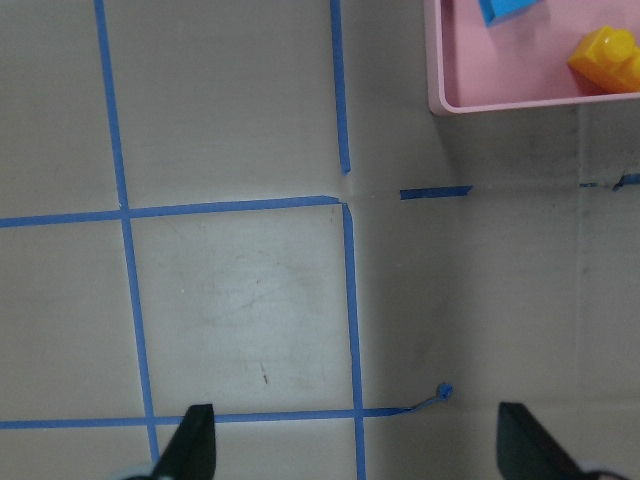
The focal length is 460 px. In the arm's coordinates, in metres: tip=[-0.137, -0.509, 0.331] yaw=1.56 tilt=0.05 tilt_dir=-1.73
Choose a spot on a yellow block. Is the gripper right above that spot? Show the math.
Yellow block: pixel (605, 57)
Going straight down, the gripper lands at: (351, 261)
Offset right in the image ~ 0.228 m
Offset up in the image ~ 0.190 m
Image right, in the arm's axes = (cos(yaw), sin(yaw)) = (cos(1.56), sin(1.56)) = (0.011, 1.000)
Image up, in the arm's axes = (-sin(yaw), cos(yaw)) = (-1.000, 0.011)
Move = offset right * image right + offset up * image up = 0.228 * (0.011, 1.000) + 0.190 * (-1.000, 0.011) = (-0.187, 0.230) m
New position = tip + move = (-0.137, -0.509) + (-0.187, 0.230) = (-0.324, -0.279) m
Distance to move = sqrt((-0.187)**2 + 0.230**2) = 0.296 m
Lined up (within 0.02 m)? 0.296 >= 0.02, so no
